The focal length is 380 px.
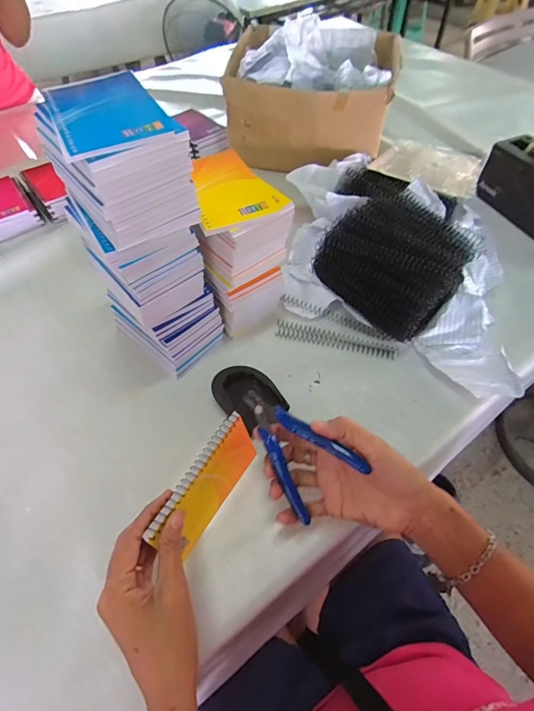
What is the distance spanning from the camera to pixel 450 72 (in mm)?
1146

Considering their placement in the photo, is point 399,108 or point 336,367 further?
point 399,108

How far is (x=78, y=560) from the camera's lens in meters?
0.371

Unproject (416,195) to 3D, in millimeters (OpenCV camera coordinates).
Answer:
(219, -235, 555)

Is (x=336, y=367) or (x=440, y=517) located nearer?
(x=440, y=517)

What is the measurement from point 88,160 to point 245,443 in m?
0.291

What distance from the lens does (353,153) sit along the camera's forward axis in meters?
0.645

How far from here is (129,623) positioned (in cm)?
28.5

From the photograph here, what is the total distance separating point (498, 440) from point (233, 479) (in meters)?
1.106

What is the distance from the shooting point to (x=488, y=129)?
1.064 metres

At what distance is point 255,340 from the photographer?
518 millimetres

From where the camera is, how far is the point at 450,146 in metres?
0.774

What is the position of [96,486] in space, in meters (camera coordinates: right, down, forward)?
(-0.183, 0.140, 0.416)

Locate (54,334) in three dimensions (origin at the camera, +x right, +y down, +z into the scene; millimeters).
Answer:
(-299, -30, 540)

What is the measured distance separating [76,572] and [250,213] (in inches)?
15.02

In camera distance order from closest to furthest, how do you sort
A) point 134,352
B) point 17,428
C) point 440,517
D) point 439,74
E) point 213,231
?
point 440,517
point 213,231
point 17,428
point 134,352
point 439,74

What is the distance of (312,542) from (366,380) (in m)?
0.200

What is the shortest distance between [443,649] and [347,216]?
0.536 m

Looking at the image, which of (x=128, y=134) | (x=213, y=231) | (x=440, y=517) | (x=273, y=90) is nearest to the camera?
(x=128, y=134)

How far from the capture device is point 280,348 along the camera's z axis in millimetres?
505

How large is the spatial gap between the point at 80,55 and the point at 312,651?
198.5 cm

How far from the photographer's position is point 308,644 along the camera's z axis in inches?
20.12
